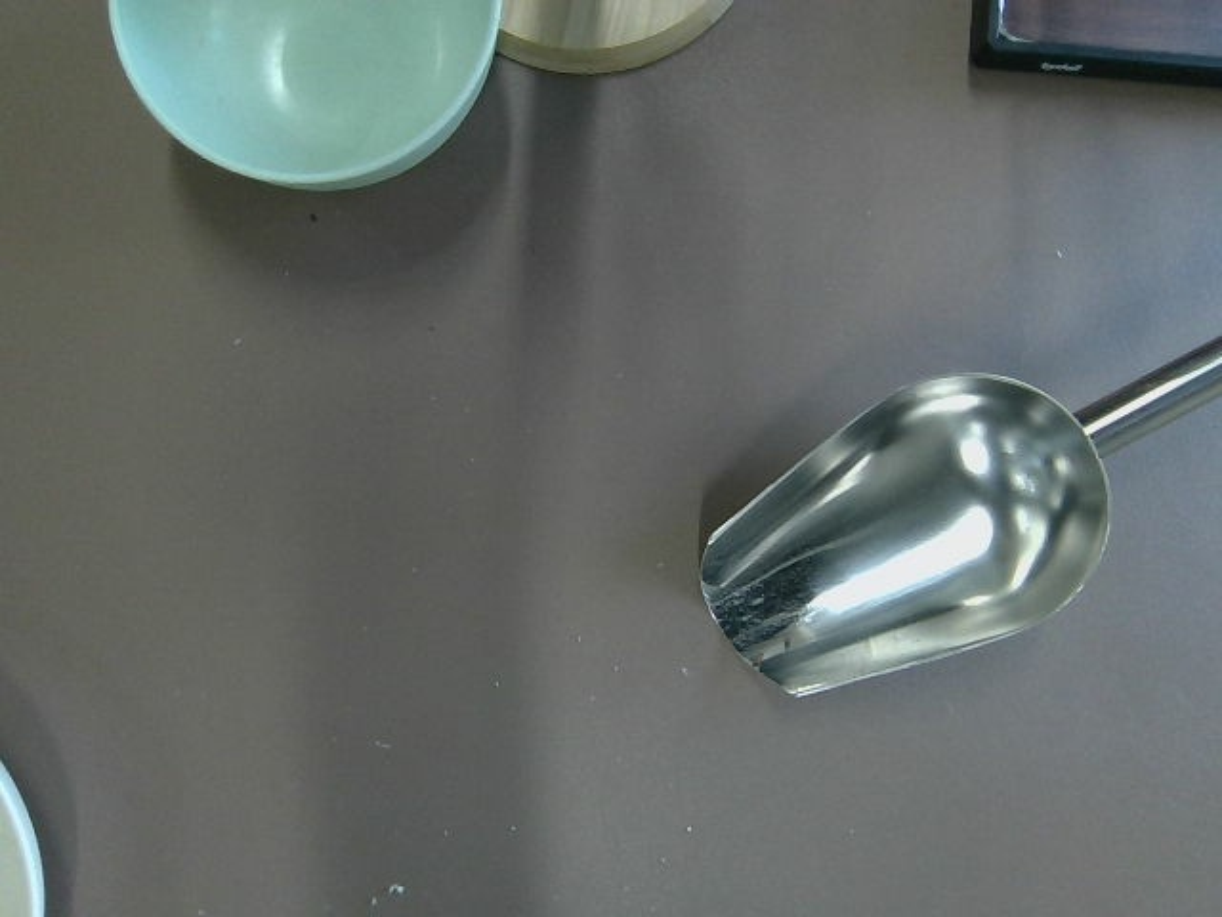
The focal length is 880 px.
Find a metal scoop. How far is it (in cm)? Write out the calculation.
Position in the image: (917, 533)
Endpoints: (932, 379), (1016, 631)
Size in pixels = sqrt((1016 - 932)^2 + (631 - 379)^2) = 266 px
True size: about 9.7 cm
Distance from the camera = focal length * true size / size in pixels = 880 * 9.7 / 266 = 32.1 cm
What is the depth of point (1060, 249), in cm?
35.5
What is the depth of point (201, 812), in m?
0.348
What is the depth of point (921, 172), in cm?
35.6
